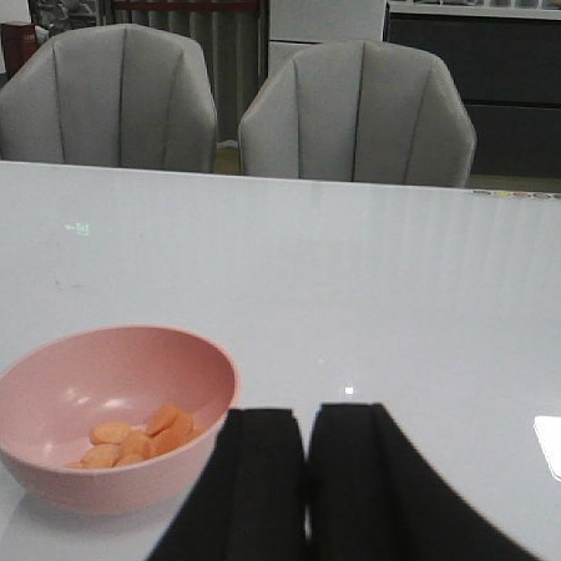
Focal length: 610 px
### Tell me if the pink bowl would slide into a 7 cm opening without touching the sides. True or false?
False

